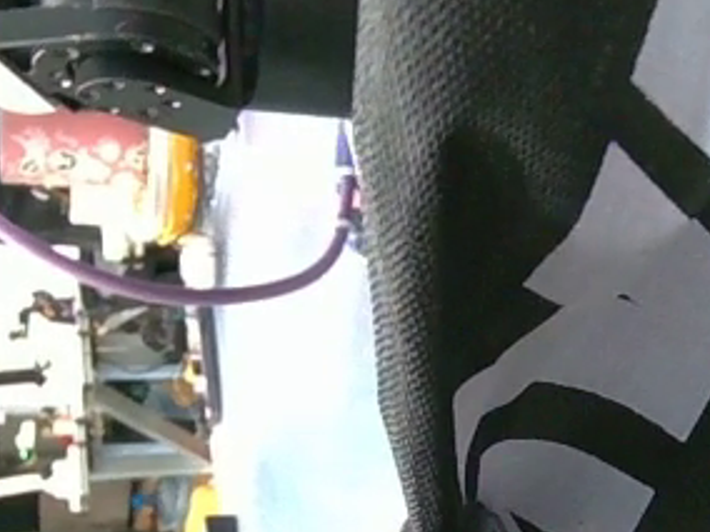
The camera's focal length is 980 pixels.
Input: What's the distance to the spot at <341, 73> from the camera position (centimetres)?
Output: About 39.7 centimeters.
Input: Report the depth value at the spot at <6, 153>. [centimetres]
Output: About 84.2 centimeters.
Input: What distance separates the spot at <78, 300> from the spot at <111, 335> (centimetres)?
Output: About 28.4 centimeters.
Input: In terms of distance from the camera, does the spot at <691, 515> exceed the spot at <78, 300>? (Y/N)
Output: N.
